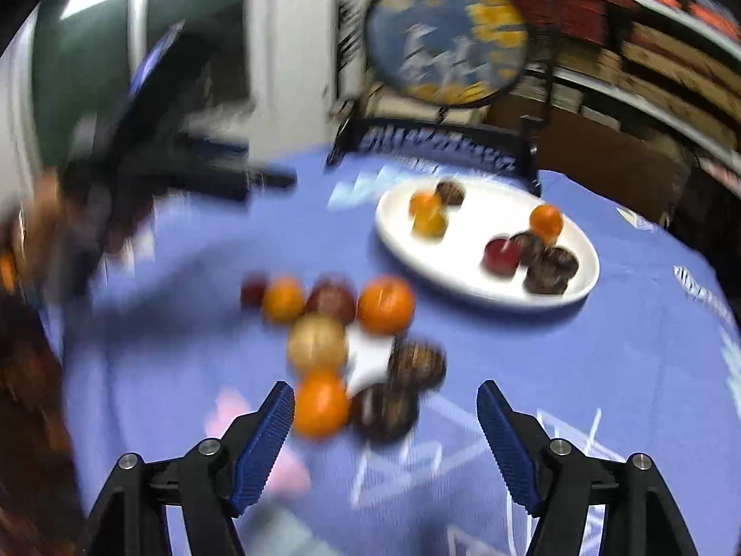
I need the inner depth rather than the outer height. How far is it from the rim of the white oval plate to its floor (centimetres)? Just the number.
3
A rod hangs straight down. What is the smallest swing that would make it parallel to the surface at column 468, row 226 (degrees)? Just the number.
89
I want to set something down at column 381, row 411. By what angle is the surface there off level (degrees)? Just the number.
20
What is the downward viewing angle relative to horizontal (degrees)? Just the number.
39
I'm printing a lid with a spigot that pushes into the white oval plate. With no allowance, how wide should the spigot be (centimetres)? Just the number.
24
